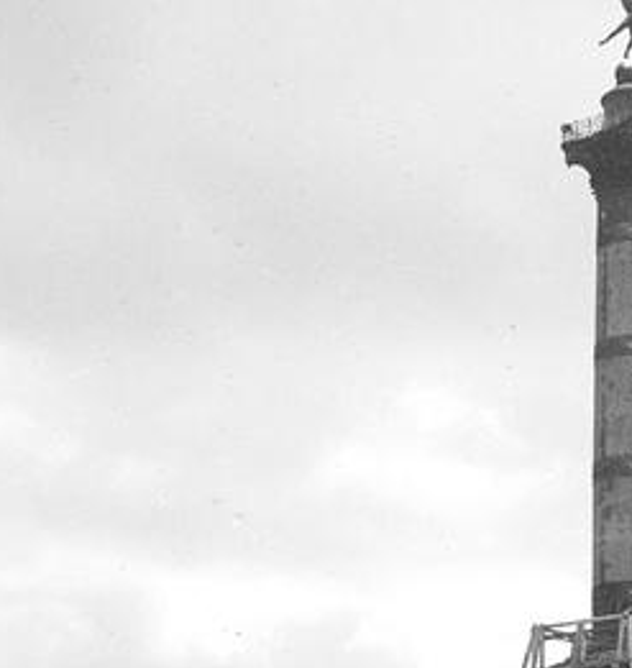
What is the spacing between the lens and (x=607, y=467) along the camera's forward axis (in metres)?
48.1

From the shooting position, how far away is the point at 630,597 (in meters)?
47.1

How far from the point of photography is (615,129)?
51.1m

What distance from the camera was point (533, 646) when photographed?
49158mm
